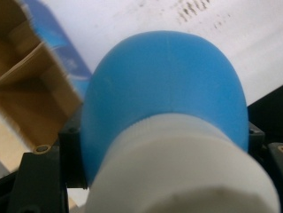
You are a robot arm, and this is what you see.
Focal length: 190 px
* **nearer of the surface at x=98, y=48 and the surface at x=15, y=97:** The surface at x=15, y=97.
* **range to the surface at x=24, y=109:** 0.271 meters.
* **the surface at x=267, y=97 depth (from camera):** 0.521 meters.
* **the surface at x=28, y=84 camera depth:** 0.319 meters.
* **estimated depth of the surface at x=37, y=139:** 0.260 meters.
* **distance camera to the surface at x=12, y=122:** 0.234 meters.
